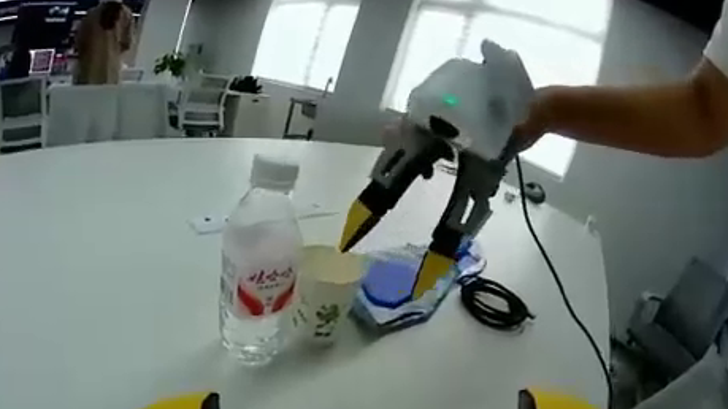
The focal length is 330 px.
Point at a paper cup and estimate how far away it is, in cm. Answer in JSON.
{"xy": [330, 271], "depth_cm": 29.6}
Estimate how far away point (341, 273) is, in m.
0.30
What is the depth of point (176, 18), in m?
3.94
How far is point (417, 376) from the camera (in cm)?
31.5
